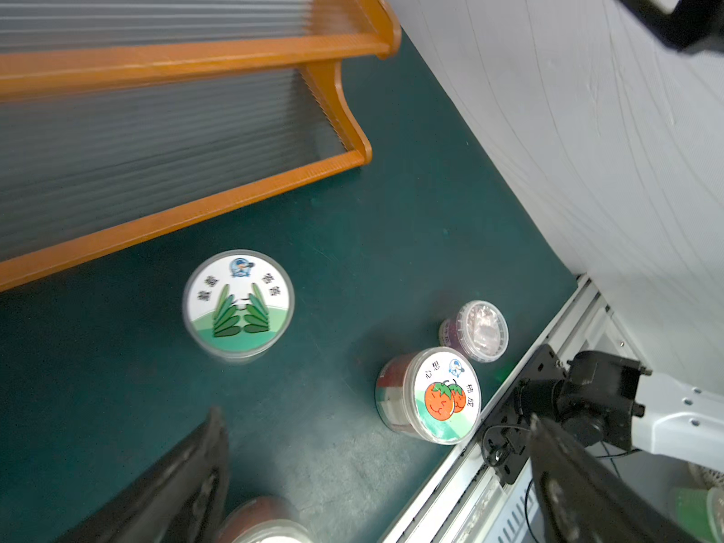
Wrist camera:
Where is the container at column 428, row 394 left-right relative to the gripper fingers, and how far? Use centimeters. No need to be exact.
right by 5
How far must the jaws travel forward to reach the level of the container at column 428, row 394? Use centimeters. No need to be exact. Just the number.
14
